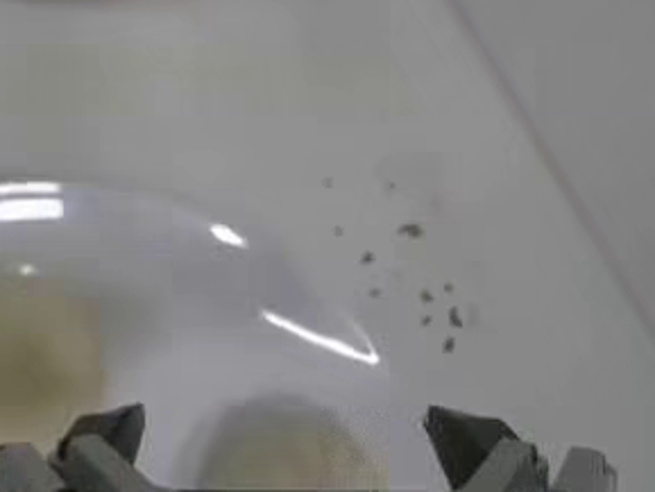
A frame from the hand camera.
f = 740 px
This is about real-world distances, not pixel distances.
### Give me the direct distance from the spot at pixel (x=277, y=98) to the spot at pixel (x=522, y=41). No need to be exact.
The direct distance between the spot at pixel (x=277, y=98) and the spot at pixel (x=522, y=41) works out to 21 cm.

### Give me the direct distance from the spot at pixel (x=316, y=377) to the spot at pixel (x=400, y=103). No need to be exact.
The direct distance between the spot at pixel (x=316, y=377) and the spot at pixel (x=400, y=103) works out to 18 cm.

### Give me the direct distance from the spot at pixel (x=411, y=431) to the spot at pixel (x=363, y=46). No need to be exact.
The direct distance between the spot at pixel (x=411, y=431) and the spot at pixel (x=363, y=46) works out to 22 cm.

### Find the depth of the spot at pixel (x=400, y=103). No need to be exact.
The distance between the lens and the spot at pixel (x=400, y=103) is 44 cm.

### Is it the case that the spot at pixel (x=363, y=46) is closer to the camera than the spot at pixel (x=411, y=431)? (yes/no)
No

